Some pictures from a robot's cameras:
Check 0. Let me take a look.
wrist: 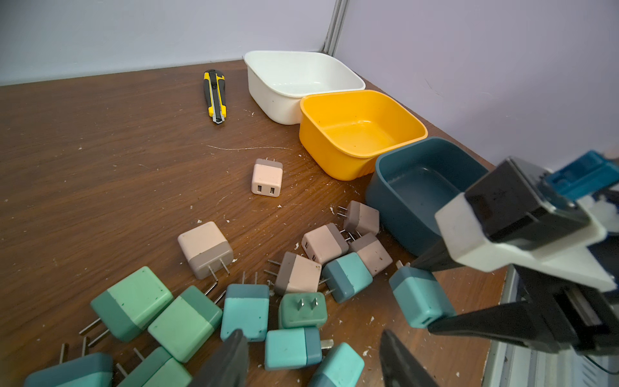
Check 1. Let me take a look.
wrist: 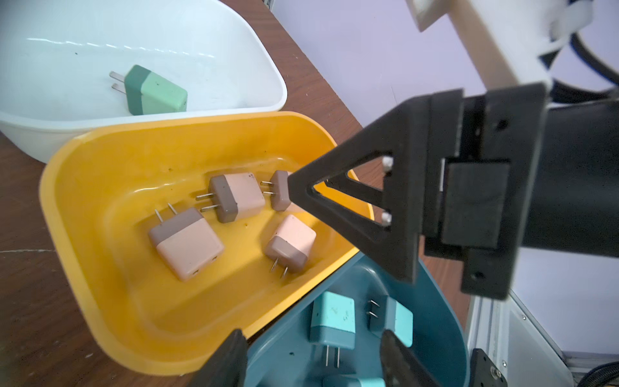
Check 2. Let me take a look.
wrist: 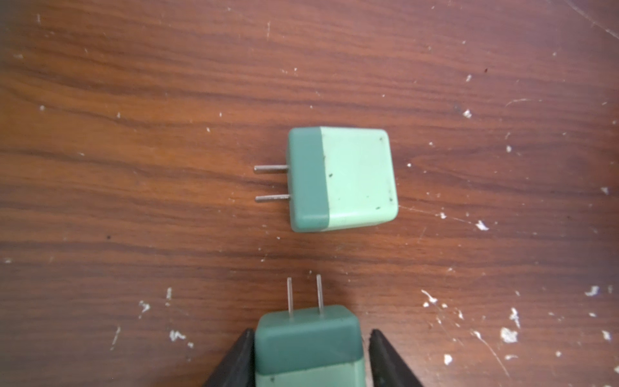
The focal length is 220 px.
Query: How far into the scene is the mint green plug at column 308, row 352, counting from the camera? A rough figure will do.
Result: 7 cm
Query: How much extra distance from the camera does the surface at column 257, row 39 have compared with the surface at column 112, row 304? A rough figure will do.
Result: 3 cm
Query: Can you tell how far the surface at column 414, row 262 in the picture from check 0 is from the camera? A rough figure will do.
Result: 22 cm
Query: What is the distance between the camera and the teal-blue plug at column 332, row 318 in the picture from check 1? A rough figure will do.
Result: 21 cm
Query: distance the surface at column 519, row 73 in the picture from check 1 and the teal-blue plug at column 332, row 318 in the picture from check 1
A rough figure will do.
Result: 20 cm
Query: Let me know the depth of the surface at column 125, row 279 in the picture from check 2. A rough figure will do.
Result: 10 cm
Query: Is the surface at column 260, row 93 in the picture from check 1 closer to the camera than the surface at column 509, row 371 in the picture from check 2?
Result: no
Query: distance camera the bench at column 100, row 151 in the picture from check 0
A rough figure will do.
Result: 30 cm
